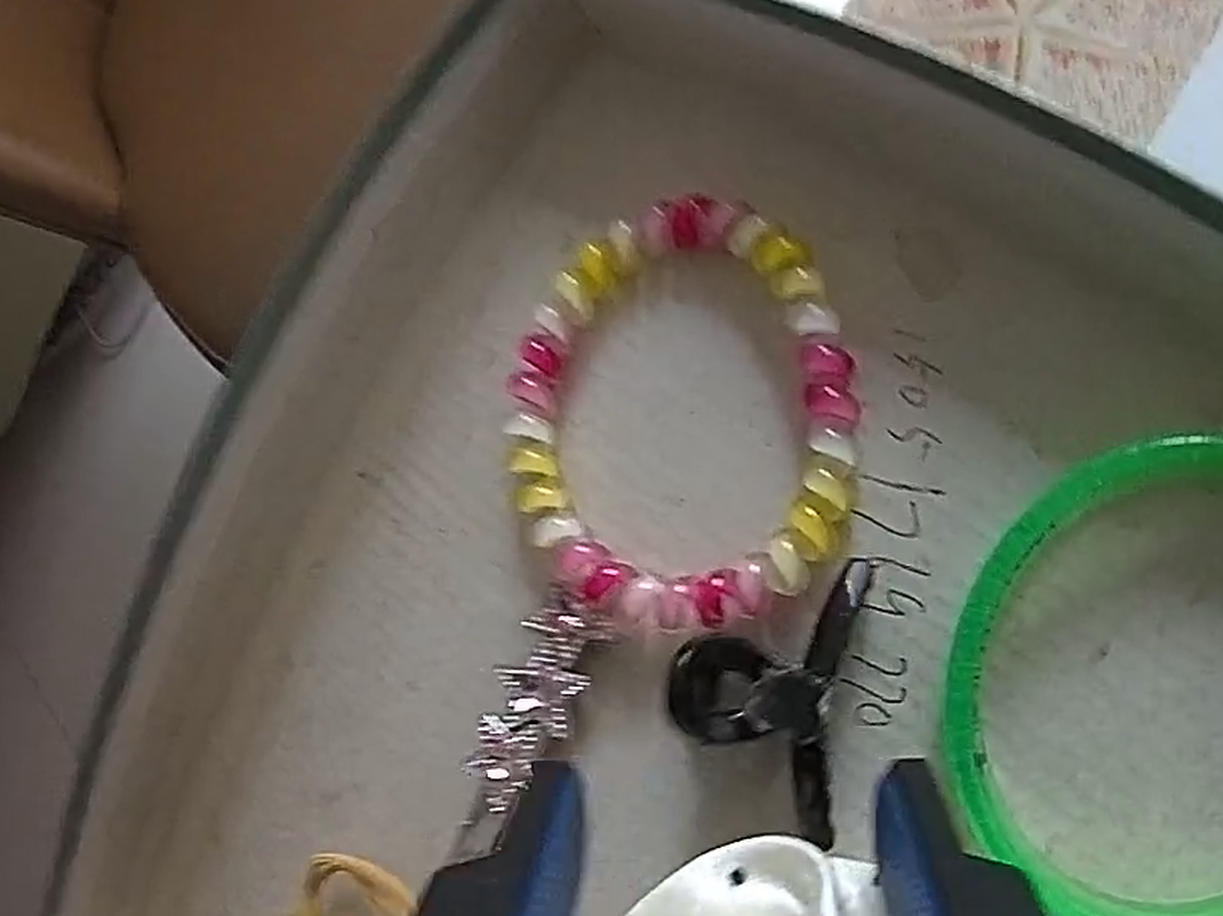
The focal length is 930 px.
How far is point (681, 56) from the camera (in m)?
0.151
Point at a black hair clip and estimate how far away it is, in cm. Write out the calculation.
Pixel: (728, 694)
Edge pixels: (668, 678), (828, 701)
Size in the image = √((828 − 668)² + (701 − 678)²) = 162 px
Physical size ≈ 2.4 cm
Depth = focal length × physical size ÷ size in the image = 930 × 2.4 ÷ 162 = 13.8 cm
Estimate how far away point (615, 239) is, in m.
0.157
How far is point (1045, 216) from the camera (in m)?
0.129
